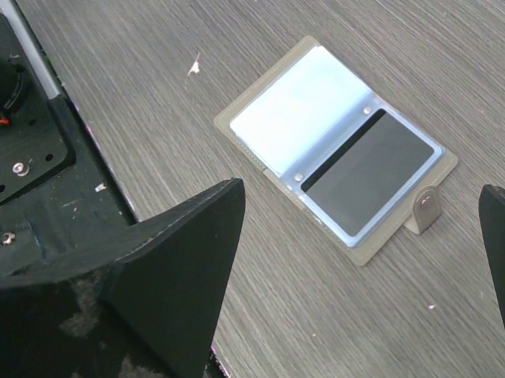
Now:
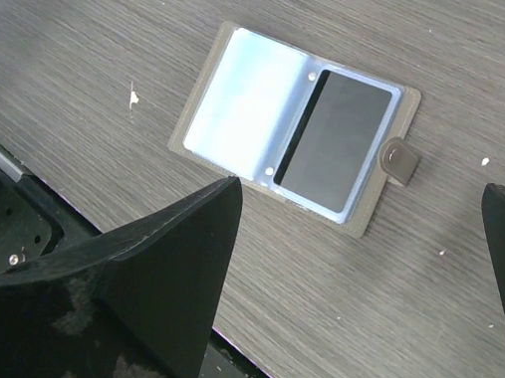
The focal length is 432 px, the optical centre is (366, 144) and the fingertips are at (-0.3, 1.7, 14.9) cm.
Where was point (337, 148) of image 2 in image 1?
[370, 179]
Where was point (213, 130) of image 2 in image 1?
[262, 122]
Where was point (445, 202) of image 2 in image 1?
[449, 262]
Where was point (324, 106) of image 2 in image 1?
[370, 140]
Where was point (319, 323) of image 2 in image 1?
[293, 334]
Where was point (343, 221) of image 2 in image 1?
[352, 245]
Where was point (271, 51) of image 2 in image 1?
[340, 75]
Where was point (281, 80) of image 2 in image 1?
[339, 103]
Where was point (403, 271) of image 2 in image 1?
[390, 311]
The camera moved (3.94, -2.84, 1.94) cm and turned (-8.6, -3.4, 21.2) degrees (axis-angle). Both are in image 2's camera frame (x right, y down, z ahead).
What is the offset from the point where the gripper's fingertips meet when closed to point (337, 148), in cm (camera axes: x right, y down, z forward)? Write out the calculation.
Same point in image 1: (370, 179)
Lens distortion: small
With the camera's turn undone = (370, 179) rotated by (8.6, 3.4, -21.2) degrees = (396, 107)
Disparity in x = 396 - 337 = 59 px
Pixels from centre = 396 - 366 = 30 px
Depth = (focal length × move right - pixels from centre × move ahead) / disparity = (432 × 3.94 - 30 × 1.94) / 59 = (1702.08 - 58.2) / 59 = 1643.88 / 59 = 27.9 cm
Right of the camera = (x - centre x) × depth / focal length = (337 - 366) × 27.9 / 432 = -1.9 cm
Down from the camera = (y - centre y) × depth / focal length = (148 - 144) × 27.9 / 432 = 0.3 cm
From the fingertips = (right, down, depth) - fingertips = (-1.9, 0.3, 27.9) - (-0.3, 1.7, 14.9) = (-1.6, -1.4, 13.0) cm
Between the fingers? no
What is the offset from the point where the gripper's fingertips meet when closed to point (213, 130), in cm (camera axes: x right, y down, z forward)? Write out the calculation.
Same point in image 1: (262, 122)
Lens distortion: small
With the camera's turn undone = (262, 122) rotated by (8.6, 3.4, -21.2) degrees = (274, 93)
Disparity in x = 274 - 213 = 61 px
Pixels from centre = 274 - 366 = -92 px
Depth = (focal length × move right - pixels from centre × move ahead) / disparity = (432 × 3.94 - (-92) × 1.94) / 61 = (1702.08 - (-178.48)) / 61 = 1880.56 / 61 = 30.8 cm
Right of the camera = (x - centre x) × depth / focal length = (213 - 366) × 30.8 / 432 = -10.9 cm
Down from the camera = (y - centre y) × depth / focal length = (130 - 144) × 30.8 / 432 = -1.0 cm
From the fingertips = (right, down, depth) - fingertips = (-10.9, -1.0, 30.8) - (-0.3, 1.7, 14.9) = (-10.6, -2.7, 15.9) cm
Between the fingers? no
